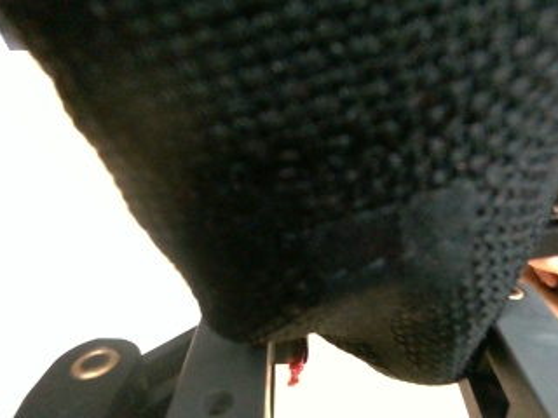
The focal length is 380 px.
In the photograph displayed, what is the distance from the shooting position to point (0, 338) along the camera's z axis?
23.7 cm

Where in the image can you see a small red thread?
[295, 371]

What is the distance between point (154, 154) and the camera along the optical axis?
4.2cm

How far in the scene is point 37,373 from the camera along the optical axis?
0.752 feet

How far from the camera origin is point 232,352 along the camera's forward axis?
6.4 centimetres

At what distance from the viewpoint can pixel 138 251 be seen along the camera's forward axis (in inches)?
11.48

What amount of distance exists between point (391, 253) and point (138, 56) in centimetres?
3.6

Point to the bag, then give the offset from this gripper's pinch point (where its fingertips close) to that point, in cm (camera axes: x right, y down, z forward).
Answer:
(319, 157), offset (-1.6, -1.2, -6.9)

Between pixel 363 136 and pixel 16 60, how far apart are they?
46.6cm

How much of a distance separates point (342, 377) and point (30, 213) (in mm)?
256

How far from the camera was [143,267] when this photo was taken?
0.933ft

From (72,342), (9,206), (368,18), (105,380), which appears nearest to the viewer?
(368,18)

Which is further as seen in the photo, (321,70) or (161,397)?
(161,397)

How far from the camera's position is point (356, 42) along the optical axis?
36mm

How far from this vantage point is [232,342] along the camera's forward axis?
62 mm

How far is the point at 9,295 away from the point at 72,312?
0.129 feet

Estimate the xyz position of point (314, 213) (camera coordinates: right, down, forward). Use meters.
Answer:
(0.004, 0.001, 0.046)

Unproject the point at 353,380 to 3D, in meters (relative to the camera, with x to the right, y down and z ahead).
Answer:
(0.053, 0.122, 0.262)

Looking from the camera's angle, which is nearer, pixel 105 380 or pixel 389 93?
pixel 389 93
